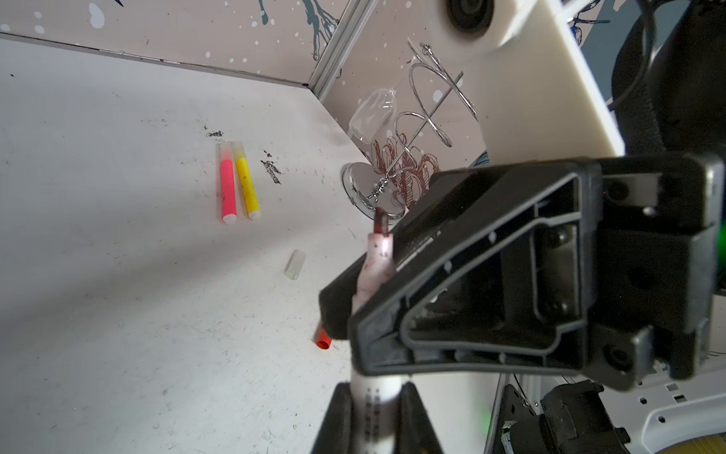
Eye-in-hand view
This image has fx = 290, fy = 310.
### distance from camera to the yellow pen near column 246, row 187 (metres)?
0.402 meters

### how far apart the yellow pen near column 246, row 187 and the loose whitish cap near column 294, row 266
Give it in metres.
0.121 meters

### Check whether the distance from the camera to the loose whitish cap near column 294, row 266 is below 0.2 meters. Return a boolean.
false

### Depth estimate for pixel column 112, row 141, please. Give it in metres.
0.341 meters

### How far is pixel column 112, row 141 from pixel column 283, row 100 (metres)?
0.348 meters

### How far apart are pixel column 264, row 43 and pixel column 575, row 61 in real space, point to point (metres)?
0.659 meters

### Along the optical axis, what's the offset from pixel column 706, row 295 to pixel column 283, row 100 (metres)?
0.546 meters

